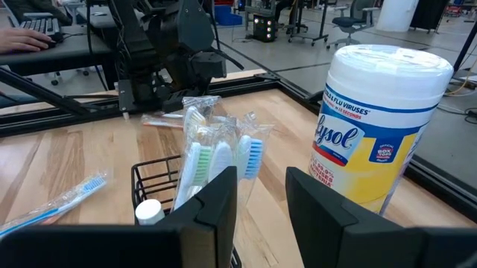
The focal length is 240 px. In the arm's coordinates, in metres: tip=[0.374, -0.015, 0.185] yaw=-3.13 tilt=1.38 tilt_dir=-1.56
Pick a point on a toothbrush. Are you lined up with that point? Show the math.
Toothbrush: at (250, 145)
Where the gripper would land if it went straight down: below the picture
Error right in the picture: about -0.002 m
Error up in the picture: about 0.046 m
Picture right, in the arm's axes = (cos(yaw), sin(yaw)) = (cos(-3.13), sin(-3.13)) = (-1.000, -0.012)
Picture up, in the arm's axes = (-sin(yaw), cos(yaw)) = (0.012, -1.000)
Move = error right * picture right + error up * picture up = -0.002 * (-1.000, -0.012) + 0.046 * (0.012, -1.000) = (0.003, -0.046) m
Goal = tip + move = (0.374, -0.015) + (0.003, -0.046) = (0.377, -0.061) m
Length of the move = sqrt(0.003^2 + (-0.046)^2) = 0.046 m
Lined up (within 0.02 m)? 0.046 >= 0.02, so no
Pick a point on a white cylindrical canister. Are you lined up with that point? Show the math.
White cylindrical canister: at (388, 80)
Where the gripper would land if it went straight down: below the picture
Error right in the picture: about 0.117 m
Error up in the picture: about 0.116 m
Picture right, in the arm's axes = (cos(yaw), sin(yaw)) = (cos(-3.13), sin(-3.13)) = (-1.000, -0.012)
Picture up, in the arm's axes = (-sin(yaw), cos(yaw)) = (0.012, -1.000)
Move = error right * picture right + error up * picture up = 0.117 * (-1.000, -0.012) + 0.116 * (0.012, -1.000) = (-0.116, -0.117) m
Goal = tip + move = (0.374, -0.015) + (-0.116, -0.117) = (0.258, -0.132) m
Length of the move = sqrt((-0.116)^2 + (-0.117)^2) = 0.165 m
Lined up (within 0.02 m)? 0.165 >= 0.02, so no
